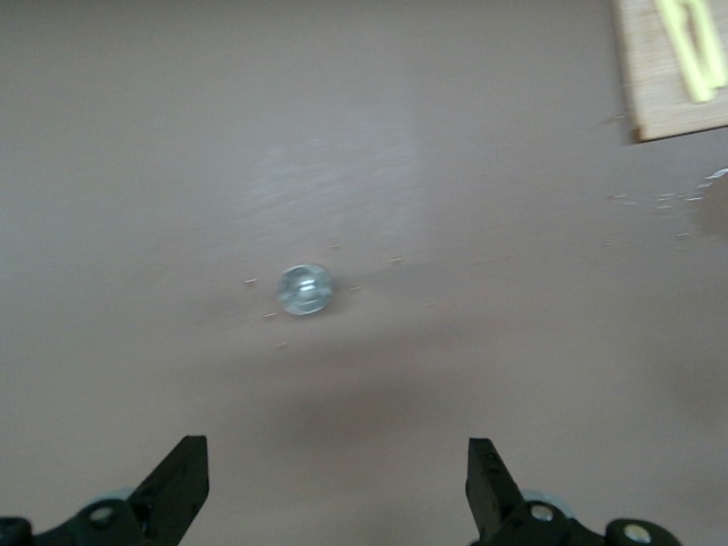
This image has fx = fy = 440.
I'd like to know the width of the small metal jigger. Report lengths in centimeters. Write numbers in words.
seven centimetres
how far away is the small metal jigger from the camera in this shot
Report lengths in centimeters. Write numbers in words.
fifty-five centimetres
